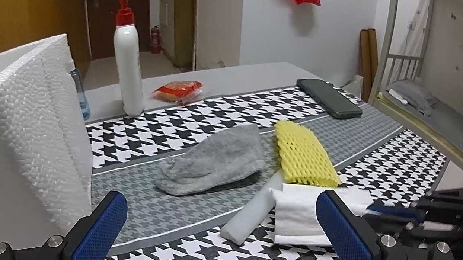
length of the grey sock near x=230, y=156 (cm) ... 12.4
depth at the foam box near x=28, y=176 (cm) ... 8.9
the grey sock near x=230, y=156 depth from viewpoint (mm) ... 263
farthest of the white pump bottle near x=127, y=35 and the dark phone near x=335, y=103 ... dark phone
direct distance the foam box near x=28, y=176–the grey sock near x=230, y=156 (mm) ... 209
